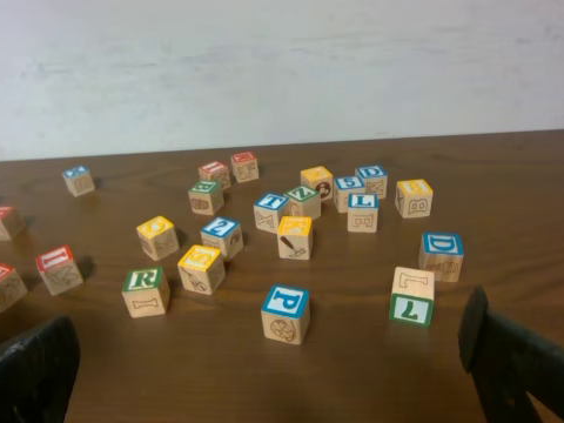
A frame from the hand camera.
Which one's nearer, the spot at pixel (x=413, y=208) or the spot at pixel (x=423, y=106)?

spot at pixel (x=413, y=208)

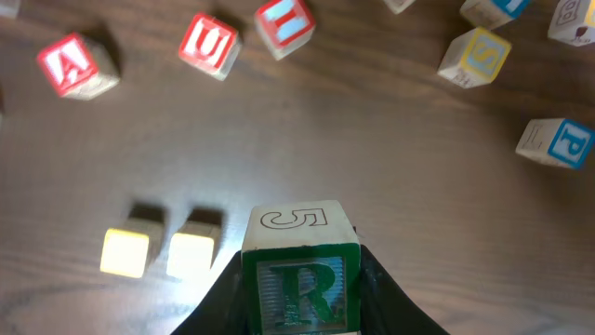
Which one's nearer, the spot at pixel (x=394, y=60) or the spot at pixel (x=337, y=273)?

spot at pixel (x=337, y=273)

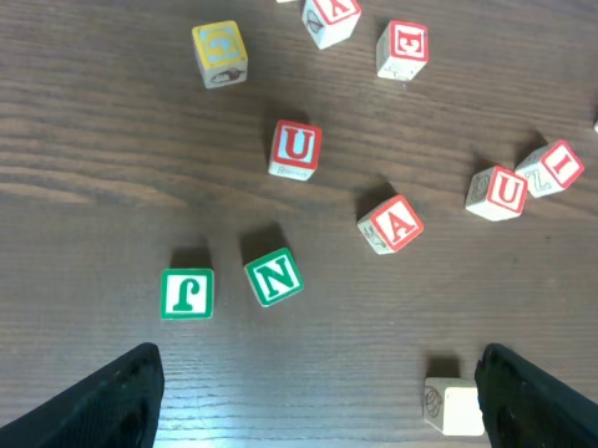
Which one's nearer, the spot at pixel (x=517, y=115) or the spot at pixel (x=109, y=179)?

spot at pixel (x=109, y=179)

